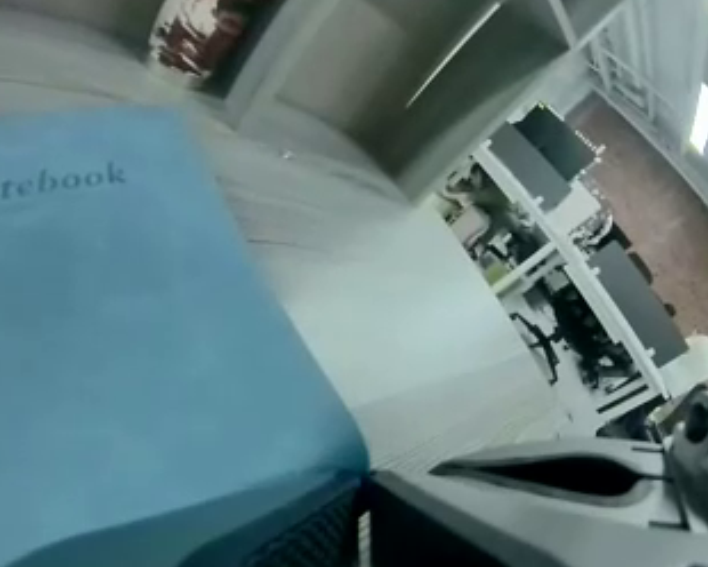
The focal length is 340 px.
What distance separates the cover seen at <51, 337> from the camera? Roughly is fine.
Approx. 11 cm
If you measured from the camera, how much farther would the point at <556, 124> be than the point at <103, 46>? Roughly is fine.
Approx. 192 cm
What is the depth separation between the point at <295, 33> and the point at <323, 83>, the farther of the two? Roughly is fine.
Approx. 18 cm
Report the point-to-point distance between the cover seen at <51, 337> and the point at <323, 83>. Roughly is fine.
Approx. 41 cm
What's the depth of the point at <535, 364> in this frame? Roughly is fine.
Approx. 38 cm
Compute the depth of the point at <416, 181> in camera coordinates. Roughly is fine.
Approx. 45 cm
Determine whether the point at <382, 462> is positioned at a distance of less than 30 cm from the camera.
Yes
